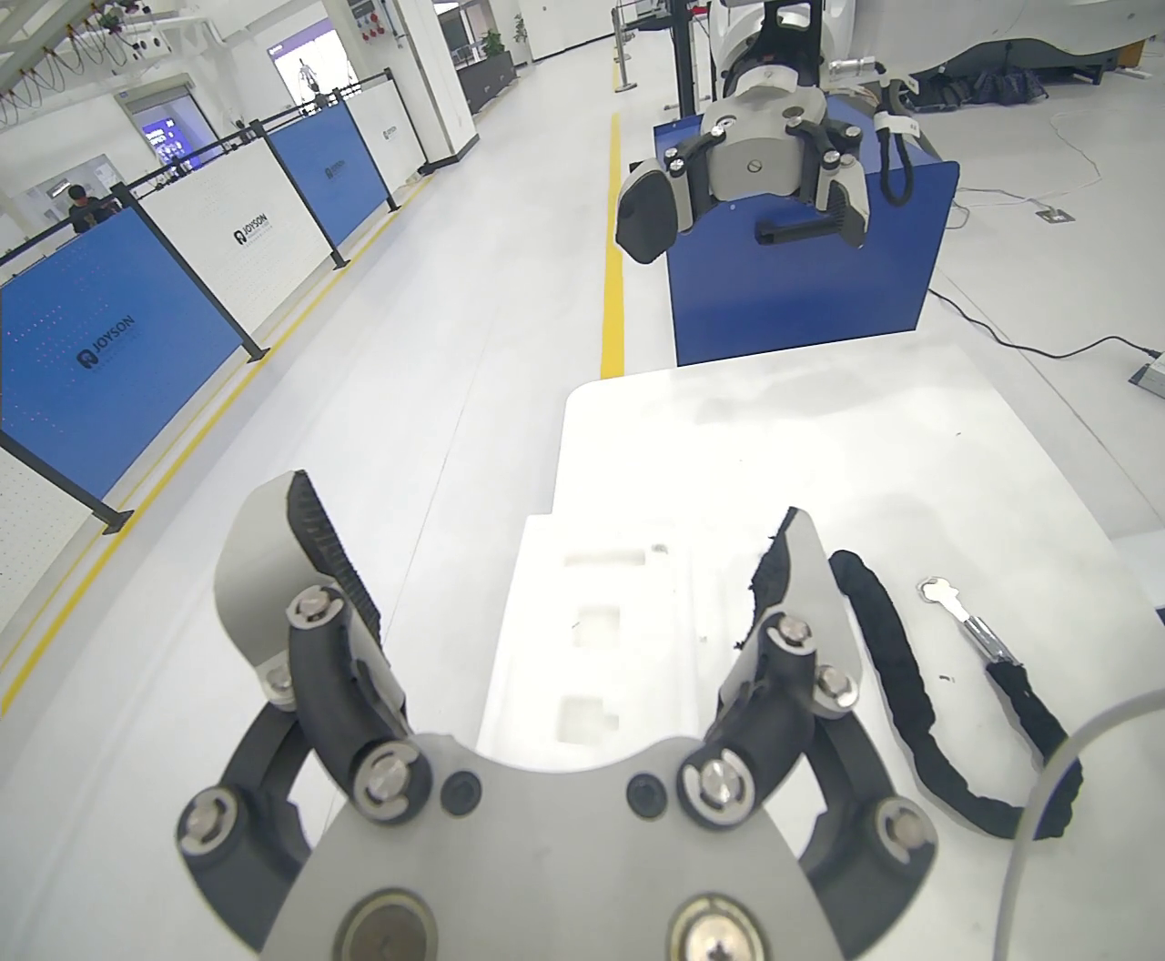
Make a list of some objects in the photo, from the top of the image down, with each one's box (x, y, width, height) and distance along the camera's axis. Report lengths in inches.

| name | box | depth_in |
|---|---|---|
| black stanchion post | [669, 0, 27, 118] | 79.7 |
| wall display screen | [268, 19, 89, 85] | 176.3 |
| green potted plant | [482, 30, 24, 28] | 221.8 |
| white barrier panel | [347, 81, 78, 110] | 173.6 |
| blue barrier panel | [655, 97, 304, 269] | 28.1 |
| blue barrier panel | [269, 106, 118, 140] | 143.9 |
| wall display screen | [142, 116, 59, 53] | 157.9 |
| white barrier panel | [142, 142, 187, 191] | 111.8 |
| black stanchion post | [111, 183, 158, 179] | 83.8 |
| black fabric-sleeved cable | [829, 551, 254, 288] | 13.2 |

